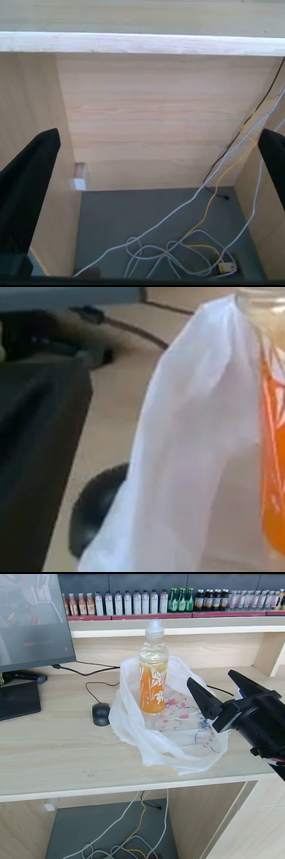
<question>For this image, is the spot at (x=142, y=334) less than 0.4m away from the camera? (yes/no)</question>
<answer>no</answer>
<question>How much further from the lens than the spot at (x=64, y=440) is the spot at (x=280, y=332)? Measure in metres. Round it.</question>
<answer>approximately 0.15m</answer>
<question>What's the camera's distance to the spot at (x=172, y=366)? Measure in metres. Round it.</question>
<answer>approximately 0.34m</answer>
